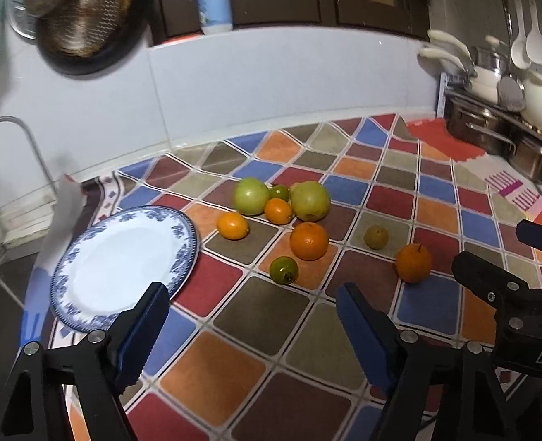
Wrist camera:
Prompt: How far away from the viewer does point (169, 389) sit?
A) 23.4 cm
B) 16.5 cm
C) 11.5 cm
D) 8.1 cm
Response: B) 16.5 cm

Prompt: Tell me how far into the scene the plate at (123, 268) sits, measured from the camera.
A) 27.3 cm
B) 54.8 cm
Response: A) 27.3 cm

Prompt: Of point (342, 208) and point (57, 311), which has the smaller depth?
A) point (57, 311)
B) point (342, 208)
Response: A) point (57, 311)

